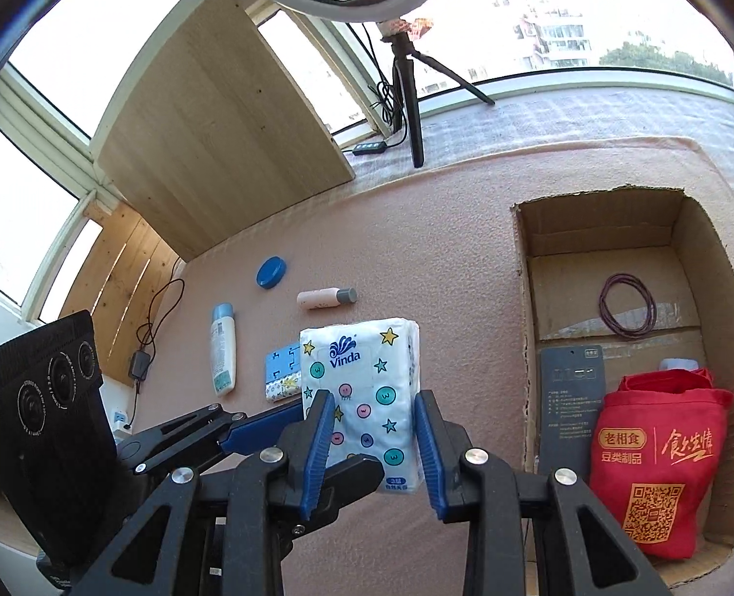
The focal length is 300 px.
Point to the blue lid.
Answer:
(272, 272)

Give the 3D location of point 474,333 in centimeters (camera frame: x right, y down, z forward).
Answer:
(8.9, 2.9, 23.7)

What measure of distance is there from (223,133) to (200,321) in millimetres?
344

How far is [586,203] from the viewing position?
17.5cm

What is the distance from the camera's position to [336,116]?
0.51 metres

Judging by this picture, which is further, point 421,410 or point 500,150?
point 500,150

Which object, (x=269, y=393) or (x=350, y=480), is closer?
(x=350, y=480)

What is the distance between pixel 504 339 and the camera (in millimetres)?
220

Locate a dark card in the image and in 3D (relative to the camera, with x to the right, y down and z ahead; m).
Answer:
(569, 402), at (0.140, 0.070, 0.164)

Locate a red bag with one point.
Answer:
(659, 466)

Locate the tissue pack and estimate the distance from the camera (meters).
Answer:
[367,398], 0.116 meters

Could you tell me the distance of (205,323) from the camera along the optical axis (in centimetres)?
48.7

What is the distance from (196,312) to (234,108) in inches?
15.28

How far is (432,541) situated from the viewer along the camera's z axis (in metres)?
0.17

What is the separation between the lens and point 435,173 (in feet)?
1.19

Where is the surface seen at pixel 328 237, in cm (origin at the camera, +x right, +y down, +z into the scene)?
(-5.3, -8.3, 40.7)

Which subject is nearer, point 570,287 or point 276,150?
point 570,287

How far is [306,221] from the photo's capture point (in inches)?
18.24

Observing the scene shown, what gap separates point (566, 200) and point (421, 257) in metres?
0.16

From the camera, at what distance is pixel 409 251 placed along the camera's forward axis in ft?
1.04

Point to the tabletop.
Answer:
[445,256]

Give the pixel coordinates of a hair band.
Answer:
(627, 311)

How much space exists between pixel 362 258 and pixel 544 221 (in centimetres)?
20.6
